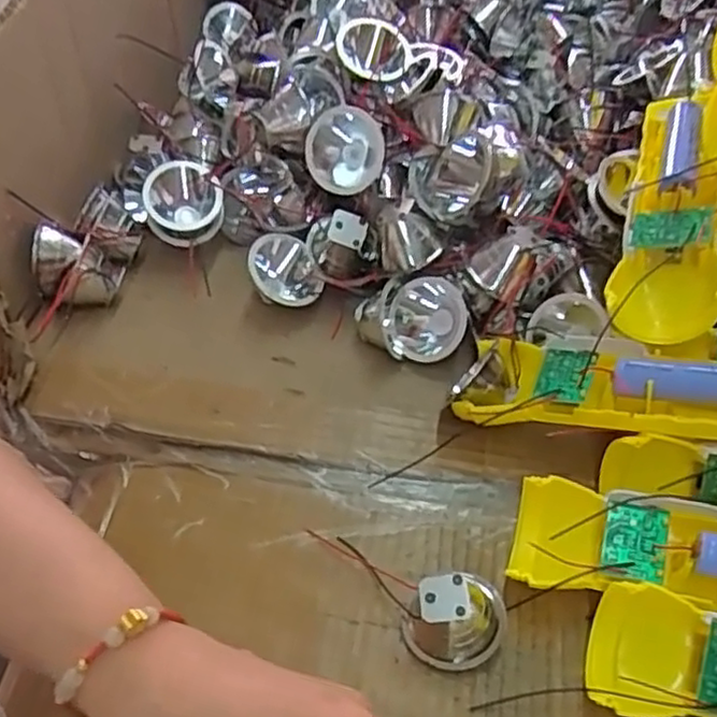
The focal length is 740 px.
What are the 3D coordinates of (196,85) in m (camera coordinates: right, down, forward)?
(-0.099, -0.162, 0.489)

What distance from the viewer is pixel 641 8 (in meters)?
0.577

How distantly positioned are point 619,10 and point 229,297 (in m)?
0.373

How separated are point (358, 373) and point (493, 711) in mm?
189

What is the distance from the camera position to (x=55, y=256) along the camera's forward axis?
1.297 ft

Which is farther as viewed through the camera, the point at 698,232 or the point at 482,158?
the point at 482,158

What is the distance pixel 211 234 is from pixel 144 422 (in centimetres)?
13.1

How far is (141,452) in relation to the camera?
36.6 cm

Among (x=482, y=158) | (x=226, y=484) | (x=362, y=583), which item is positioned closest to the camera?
(x=362, y=583)

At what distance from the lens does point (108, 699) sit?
8.02 inches

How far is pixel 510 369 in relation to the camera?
376mm

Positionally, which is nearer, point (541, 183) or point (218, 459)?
point (218, 459)

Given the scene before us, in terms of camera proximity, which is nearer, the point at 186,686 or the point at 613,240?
the point at 186,686

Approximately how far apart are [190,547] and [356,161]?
237 millimetres

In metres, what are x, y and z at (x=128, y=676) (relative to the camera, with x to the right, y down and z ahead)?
(-0.067, 0.094, 0.205)

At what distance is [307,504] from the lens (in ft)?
1.159

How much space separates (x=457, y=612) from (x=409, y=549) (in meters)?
0.057

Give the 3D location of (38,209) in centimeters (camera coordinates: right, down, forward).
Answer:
(-16.3, -7.2, 39.5)

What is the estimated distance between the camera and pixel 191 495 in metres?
0.355

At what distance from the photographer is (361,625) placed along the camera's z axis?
30.8cm

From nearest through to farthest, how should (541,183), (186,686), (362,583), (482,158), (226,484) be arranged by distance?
(186,686), (362,583), (226,484), (482,158), (541,183)

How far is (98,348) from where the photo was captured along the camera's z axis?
0.397 metres

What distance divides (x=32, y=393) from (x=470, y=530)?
225 millimetres
